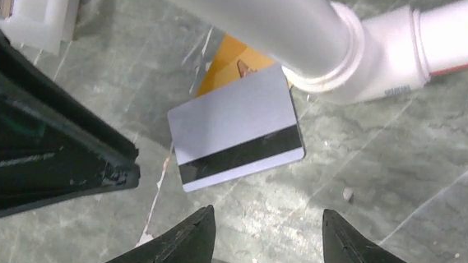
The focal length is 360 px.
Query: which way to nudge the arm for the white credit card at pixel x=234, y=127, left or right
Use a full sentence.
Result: Measured against the claw, the white credit card at pixel x=234, y=127 lies left.
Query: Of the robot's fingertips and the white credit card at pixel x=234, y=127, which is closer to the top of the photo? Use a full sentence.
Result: The white credit card at pixel x=234, y=127 is nearer the top of the photo than the robot's fingertips.
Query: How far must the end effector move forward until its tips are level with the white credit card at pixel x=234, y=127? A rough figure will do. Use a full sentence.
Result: The forward offset of the white credit card at pixel x=234, y=127 from the gripper's fingertips along the approach axis is 7cm.
